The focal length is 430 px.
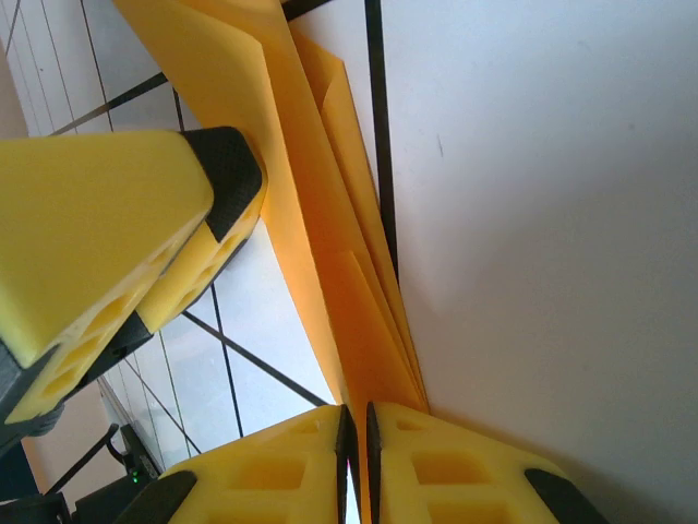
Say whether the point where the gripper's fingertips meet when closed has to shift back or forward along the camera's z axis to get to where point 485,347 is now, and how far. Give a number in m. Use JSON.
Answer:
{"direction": "back", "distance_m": 0.019}

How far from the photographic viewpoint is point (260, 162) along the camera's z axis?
98mm

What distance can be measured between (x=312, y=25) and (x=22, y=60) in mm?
465

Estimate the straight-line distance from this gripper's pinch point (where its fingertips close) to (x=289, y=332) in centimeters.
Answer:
4.3

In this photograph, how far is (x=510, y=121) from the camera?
61mm

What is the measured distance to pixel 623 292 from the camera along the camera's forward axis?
0.181 feet

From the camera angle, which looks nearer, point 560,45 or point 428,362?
point 560,45

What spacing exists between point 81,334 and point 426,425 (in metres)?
0.060

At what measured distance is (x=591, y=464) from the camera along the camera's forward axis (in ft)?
0.212

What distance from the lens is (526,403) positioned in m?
0.071

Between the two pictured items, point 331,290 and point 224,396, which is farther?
point 224,396

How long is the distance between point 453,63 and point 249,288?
0.099 m

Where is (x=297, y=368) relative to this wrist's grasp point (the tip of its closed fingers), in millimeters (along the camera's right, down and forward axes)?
(-18, -3, 38)

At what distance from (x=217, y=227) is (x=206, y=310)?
0.095 meters

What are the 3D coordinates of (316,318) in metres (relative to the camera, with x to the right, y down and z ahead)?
(-0.007, 0.012, 0.098)

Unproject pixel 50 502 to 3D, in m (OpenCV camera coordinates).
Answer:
(-0.265, 0.210, 0.380)

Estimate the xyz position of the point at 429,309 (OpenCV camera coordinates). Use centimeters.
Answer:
(1.5, 0.8, 8.2)

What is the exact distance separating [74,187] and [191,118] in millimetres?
89

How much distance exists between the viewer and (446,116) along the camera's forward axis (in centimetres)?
6.8

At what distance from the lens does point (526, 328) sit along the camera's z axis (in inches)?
2.65

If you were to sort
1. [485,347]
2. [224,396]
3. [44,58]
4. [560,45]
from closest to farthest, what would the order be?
[560,45], [485,347], [224,396], [44,58]

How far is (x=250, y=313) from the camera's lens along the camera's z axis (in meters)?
0.148

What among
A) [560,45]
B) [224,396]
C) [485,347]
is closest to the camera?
[560,45]

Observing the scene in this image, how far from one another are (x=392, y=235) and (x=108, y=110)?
0.669 feet

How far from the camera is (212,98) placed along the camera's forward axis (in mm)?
105

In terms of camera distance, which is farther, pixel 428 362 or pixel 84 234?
pixel 428 362

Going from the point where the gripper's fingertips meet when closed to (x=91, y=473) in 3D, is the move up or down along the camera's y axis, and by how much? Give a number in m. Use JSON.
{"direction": "down", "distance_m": 0.297}
